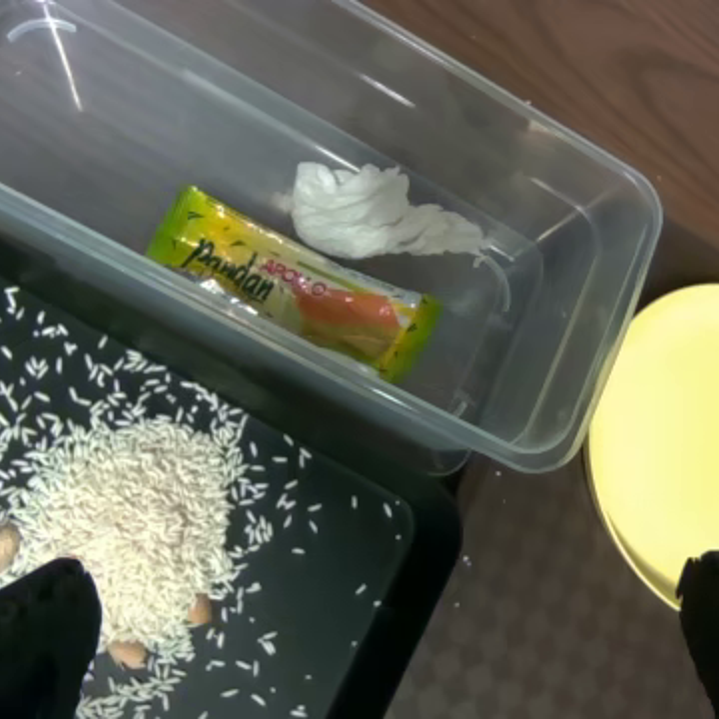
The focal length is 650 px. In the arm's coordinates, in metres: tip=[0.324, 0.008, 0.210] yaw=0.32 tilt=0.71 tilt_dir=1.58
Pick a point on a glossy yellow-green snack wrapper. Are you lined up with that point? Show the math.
Glossy yellow-green snack wrapper: pixel (364, 318)
Spot straight below the gripper: (260, 527)
Gap right in the picture: about 0.042 m
Gap up in the picture: about 0.098 m
Picture right, in the arm's axes = (cos(yaw), sin(yaw)) = (cos(0.32), sin(0.32)) = (0.949, 0.315)
Picture up, in the arm's axes = (-sin(yaw), cos(yaw)) = (-0.315, 0.949)
Move = gap right * picture right + gap up * picture up = 0.042 * (0.949, 0.315) + 0.098 * (-0.315, 0.949) = (0.009, 0.106) m
Target = tip + move = (0.324, 0.008) + (0.009, 0.106) = (0.333, 0.114) m
Distance to move = sqrt(0.009^2 + 0.106^2) = 0.106 m
Lined up (within 0.02 m)? 0.106 >= 0.02, so no
